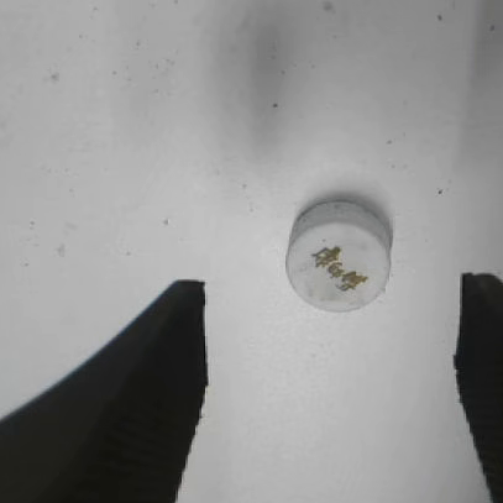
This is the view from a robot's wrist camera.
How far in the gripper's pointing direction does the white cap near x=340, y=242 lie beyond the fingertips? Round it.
Still 5 centimetres.

